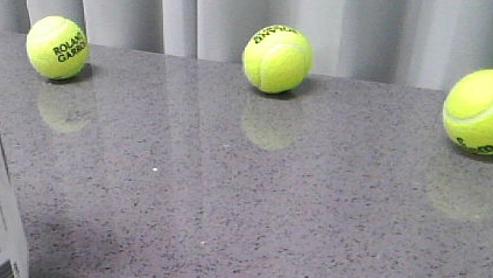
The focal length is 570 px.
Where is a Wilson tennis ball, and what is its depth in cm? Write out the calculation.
Location: (57, 46)
Opposite edges: (57, 16), (57, 78)
Apparent span = 78 - 16 = 62 px
True span ≈ 6.5 cm
Depth = focal length · true span / apparent span = 570 · 6.5 / 62 = 59.8 cm
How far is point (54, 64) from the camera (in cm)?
63.3
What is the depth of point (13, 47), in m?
0.774
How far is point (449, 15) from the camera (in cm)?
57.5
